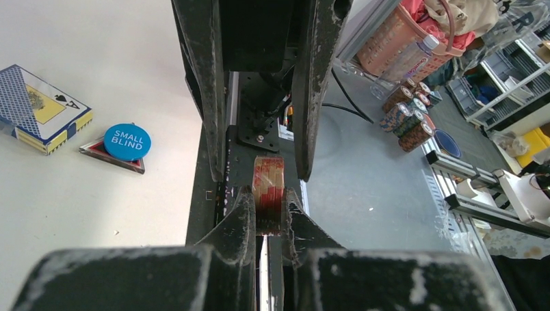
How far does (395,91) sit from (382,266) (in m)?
0.781

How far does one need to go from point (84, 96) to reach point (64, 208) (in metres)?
0.150

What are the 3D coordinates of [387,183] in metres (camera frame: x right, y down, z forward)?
(0.219, 0.055, 0.571)

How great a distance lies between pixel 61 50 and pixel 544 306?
3.515 ft

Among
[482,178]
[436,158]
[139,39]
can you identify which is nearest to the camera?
[139,39]

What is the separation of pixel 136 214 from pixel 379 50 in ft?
2.337

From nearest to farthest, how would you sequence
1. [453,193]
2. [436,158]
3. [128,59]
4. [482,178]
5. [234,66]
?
[234,66], [128,59], [453,193], [436,158], [482,178]

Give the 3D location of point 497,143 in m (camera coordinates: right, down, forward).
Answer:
(2.705, -0.149, 3.550)

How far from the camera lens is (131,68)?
0.422 meters

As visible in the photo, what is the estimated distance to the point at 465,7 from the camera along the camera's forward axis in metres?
0.752

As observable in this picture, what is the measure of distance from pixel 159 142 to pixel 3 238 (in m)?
0.178

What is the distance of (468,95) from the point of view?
12.044 ft

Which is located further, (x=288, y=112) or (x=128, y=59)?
(x=288, y=112)

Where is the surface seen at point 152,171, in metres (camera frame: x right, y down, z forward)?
(-0.146, 0.019, 0.350)

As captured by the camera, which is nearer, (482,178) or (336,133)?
(336,133)

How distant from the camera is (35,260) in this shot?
24.9 centimetres

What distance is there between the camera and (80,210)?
28.8cm

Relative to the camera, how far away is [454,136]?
309.0 cm

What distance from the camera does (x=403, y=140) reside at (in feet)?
2.233

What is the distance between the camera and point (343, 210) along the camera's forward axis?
46.8 cm

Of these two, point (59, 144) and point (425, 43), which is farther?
point (425, 43)

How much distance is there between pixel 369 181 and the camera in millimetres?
546

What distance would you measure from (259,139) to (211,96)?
0.320 metres
